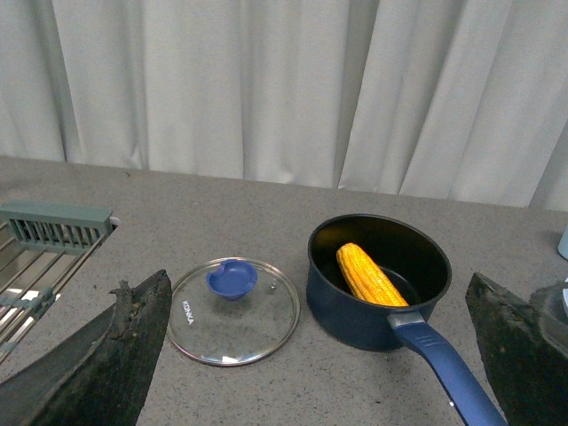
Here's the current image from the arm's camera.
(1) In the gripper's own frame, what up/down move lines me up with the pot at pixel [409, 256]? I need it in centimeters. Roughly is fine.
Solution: Down by 22cm
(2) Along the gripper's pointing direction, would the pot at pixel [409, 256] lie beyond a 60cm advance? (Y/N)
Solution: N
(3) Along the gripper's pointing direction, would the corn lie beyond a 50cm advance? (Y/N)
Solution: N
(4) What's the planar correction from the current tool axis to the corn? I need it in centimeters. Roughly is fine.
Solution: Right by 9cm, down by 21cm
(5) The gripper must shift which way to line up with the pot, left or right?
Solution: Right
